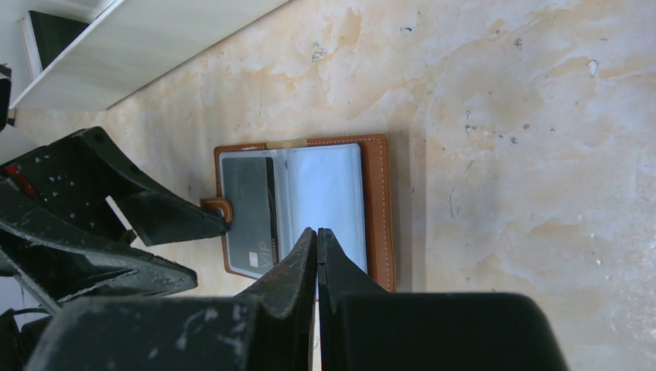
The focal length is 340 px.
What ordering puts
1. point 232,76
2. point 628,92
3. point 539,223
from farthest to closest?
point 232,76 → point 539,223 → point 628,92

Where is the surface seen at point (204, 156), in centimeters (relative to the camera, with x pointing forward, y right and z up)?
(28.1, -10.4, 2.6)

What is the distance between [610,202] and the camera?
5.34 inches

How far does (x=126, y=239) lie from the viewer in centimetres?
26.6

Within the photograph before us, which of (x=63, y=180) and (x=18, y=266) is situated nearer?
(x=18, y=266)

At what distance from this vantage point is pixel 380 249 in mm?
183

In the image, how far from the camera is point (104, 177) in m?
0.241

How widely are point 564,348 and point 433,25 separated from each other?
165 mm

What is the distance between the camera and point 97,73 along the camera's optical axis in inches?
10.65

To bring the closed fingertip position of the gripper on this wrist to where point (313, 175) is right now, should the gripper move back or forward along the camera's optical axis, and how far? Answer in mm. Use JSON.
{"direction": "forward", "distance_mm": 49}

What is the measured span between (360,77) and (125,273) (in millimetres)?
185

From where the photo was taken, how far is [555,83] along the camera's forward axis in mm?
141

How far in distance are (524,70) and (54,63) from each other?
0.305 meters

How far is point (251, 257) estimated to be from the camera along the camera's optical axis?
248mm

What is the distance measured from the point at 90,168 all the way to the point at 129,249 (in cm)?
8.2

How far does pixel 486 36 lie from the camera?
0.153m

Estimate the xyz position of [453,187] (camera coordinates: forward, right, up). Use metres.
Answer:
(0.170, 0.064, 0.000)

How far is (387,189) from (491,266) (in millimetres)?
64

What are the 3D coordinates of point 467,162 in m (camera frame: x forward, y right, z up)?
(0.165, 0.069, 0.012)

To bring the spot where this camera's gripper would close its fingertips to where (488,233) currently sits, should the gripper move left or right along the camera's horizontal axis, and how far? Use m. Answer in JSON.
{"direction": "right", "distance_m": 0.083}

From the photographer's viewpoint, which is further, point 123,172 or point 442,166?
point 123,172

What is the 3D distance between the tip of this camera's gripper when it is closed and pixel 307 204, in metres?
0.057

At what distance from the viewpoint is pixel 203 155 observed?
28.1 cm

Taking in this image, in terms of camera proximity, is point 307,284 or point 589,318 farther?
point 589,318

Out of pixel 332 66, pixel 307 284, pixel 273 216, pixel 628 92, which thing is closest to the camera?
pixel 307 284

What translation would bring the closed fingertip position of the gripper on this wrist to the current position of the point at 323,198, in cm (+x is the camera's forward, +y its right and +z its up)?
(4.6, 0.1, 1.4)

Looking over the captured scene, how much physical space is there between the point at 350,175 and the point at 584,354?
0.444 feet
